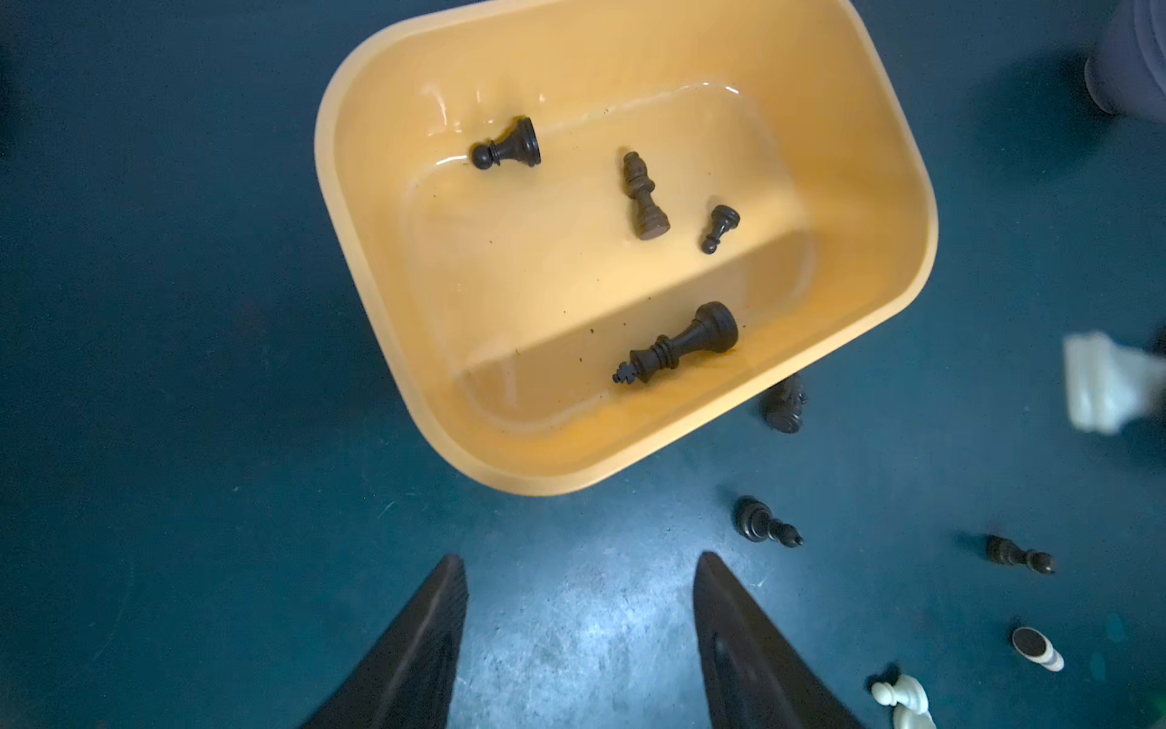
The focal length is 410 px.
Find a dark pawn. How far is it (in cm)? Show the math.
Position in the image: (516, 147)
Endpoints: (471, 155), (536, 139)
Apparent size = sqrt((536 - 471)^2 + (155 - 139)^2) = 67 px
True size ≈ 3.2 cm
Depth = focal length * true size / apparent size = 410 * 3.2 / 67 = 19.6 cm
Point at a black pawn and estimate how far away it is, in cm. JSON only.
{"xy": [726, 219], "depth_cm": 21.9}
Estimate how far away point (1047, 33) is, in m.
0.316
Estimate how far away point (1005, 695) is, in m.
0.245
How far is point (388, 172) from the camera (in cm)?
17.7
